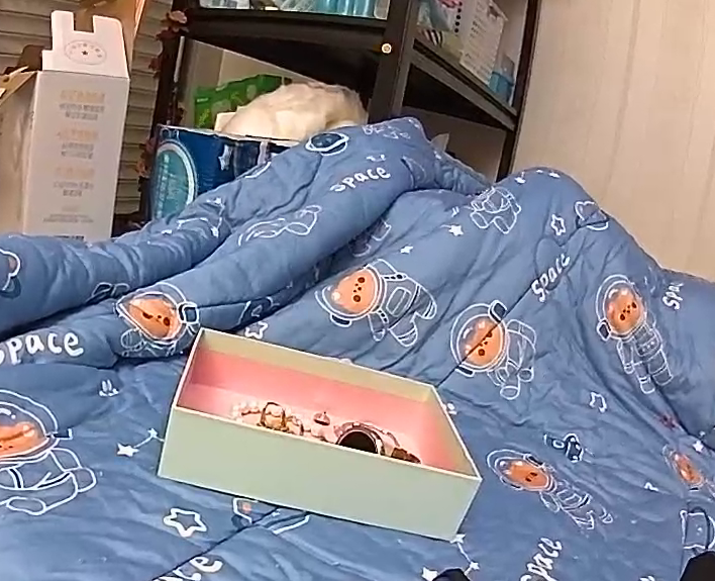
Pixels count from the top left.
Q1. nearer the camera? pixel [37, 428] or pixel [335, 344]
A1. Pixel [37, 428]

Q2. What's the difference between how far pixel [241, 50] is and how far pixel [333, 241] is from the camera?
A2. 59 centimeters

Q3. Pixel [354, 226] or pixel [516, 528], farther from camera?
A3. Pixel [354, 226]

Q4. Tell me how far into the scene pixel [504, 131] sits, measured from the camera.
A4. 163 centimeters

